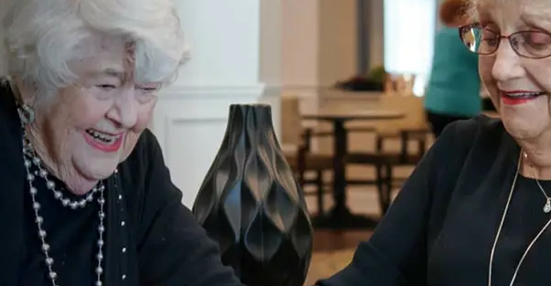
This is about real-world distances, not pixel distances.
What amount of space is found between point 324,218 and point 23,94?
6485 mm

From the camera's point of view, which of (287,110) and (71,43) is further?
(287,110)

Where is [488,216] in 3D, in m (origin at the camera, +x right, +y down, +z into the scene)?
(0.30, 0.10, 1.64)

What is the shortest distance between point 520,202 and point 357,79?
884 cm

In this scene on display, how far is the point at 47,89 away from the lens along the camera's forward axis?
4.98 feet

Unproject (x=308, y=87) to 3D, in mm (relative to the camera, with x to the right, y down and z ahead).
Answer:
(320, -546, 11337)

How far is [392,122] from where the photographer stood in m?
10.4

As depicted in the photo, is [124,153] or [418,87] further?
[418,87]

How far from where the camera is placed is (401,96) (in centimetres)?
1007

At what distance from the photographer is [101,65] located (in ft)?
4.92

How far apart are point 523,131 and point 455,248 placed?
0.19 meters

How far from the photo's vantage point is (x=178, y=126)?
4.43 meters

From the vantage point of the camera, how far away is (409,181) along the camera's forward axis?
178cm

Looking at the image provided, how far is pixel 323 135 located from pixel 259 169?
6130 mm

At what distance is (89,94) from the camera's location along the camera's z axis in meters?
1.51

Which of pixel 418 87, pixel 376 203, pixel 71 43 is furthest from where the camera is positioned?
pixel 418 87

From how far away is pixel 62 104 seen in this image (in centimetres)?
152

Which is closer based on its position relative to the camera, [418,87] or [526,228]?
[526,228]

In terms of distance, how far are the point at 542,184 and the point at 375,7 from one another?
14.0m

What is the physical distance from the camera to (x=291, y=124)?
8.64 meters

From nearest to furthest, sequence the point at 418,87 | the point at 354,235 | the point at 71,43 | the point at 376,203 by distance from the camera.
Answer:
1. the point at 71,43
2. the point at 354,235
3. the point at 376,203
4. the point at 418,87

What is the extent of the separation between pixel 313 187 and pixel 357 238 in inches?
104

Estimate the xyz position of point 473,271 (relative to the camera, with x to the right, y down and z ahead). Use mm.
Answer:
(274, 179, 1605)
